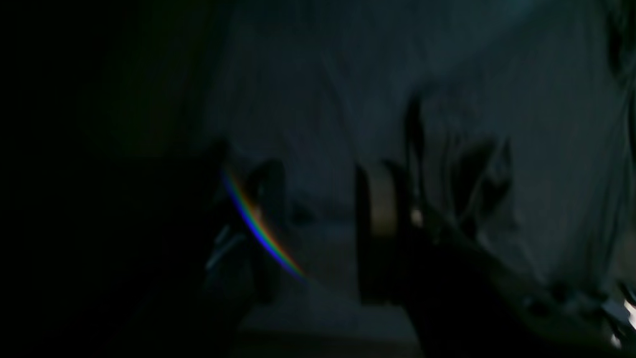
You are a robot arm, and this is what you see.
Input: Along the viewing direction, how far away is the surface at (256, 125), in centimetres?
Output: 16.4 centimetres.
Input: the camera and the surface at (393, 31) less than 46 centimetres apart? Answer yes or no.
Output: Yes.
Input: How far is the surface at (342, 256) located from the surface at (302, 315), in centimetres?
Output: 4.1 centimetres.
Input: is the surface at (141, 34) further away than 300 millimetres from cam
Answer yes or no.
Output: No.
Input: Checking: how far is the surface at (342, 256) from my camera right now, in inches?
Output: 7.8 inches.
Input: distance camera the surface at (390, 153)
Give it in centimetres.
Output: 21.2 centimetres.
